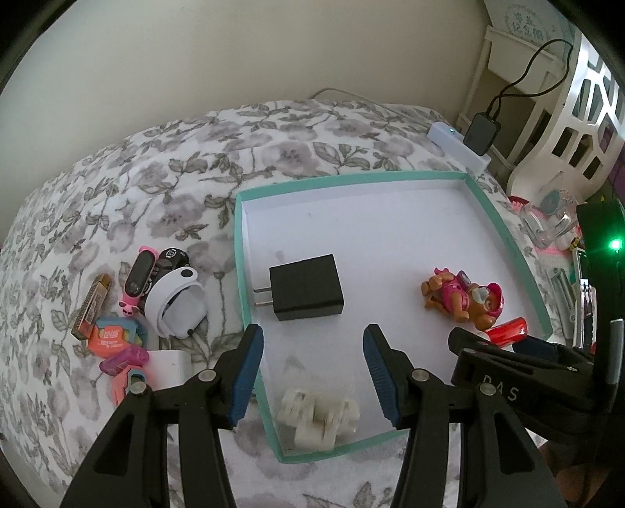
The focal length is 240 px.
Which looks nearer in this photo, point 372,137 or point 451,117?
point 372,137

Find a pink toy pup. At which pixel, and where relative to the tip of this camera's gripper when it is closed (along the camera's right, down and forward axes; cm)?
(464, 299), offset (12.9, -0.9, 4.1)

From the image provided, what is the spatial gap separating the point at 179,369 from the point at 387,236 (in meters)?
0.222

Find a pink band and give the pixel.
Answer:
[136, 277]

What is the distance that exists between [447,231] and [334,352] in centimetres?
18.3

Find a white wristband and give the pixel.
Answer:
(175, 303)

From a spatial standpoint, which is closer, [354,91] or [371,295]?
[371,295]

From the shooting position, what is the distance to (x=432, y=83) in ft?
1.225

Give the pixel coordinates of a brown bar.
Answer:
[91,301]

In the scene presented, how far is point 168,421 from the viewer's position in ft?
0.202

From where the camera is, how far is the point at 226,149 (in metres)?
0.302

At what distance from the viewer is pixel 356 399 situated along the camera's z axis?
0.162m

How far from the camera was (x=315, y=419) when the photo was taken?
0.121 meters

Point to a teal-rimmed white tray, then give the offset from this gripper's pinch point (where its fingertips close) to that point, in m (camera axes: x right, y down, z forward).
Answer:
(239, 250), offset (-0.059, -0.050, 0.062)

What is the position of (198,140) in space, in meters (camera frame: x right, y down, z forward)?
(-0.183, -0.208, 0.319)

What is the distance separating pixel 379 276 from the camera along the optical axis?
0.210 metres

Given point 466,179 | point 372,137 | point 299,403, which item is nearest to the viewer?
point 299,403

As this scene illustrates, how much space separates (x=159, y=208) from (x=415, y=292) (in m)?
0.299

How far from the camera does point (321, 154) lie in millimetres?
292

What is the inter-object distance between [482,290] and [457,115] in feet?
1.801

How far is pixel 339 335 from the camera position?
0.185 meters

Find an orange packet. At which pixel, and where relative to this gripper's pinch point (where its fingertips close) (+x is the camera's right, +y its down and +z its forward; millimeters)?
[111,335], offset (-182, 27, 26)

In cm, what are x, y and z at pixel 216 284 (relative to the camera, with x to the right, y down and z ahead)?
(-8.7, 1.5, 20.7)
